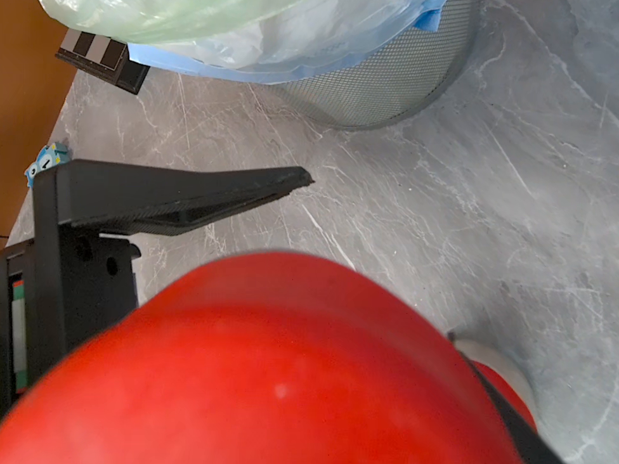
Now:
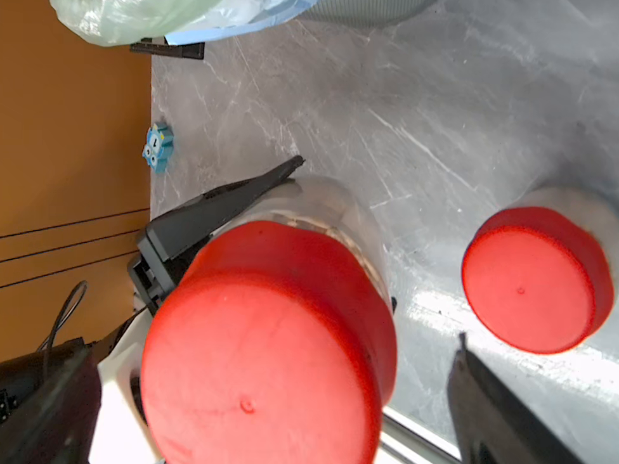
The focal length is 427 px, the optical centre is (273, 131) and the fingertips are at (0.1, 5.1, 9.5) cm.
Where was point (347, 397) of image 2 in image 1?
out of view
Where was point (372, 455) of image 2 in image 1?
out of view
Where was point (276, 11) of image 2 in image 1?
[269, 69]
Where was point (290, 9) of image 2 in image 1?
[285, 73]
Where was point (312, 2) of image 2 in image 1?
[308, 74]
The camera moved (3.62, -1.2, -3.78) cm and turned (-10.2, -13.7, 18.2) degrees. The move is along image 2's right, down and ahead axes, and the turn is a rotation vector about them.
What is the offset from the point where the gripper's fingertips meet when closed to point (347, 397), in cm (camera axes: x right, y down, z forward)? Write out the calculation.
In image 1: out of view, so can't triangulate
Depth by eye ≈ 9.7 cm
Right of the camera ≈ 1.7 cm
Down from the camera ≈ 5.7 cm
From the fingertips = (right, down, depth) - fingertips = (1.7, 5.7, 9.7) - (0.1, 5.1, 9.5) = (1.6, 0.6, 0.2) cm
Is that point where the fingertips would close? yes
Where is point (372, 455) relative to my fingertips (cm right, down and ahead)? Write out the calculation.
In image 1: out of view, so can't triangulate
Depth by eye ≈ 9.8 cm
Right of the camera ≈ 2.3 cm
Down from the camera ≈ 7.0 cm
From the fingertips = (right, down, depth) - fingertips = (2.3, 7.0, 9.8) - (0.1, 5.1, 9.5) = (2.2, 1.9, 0.3) cm
Is that point where the fingertips would close? no
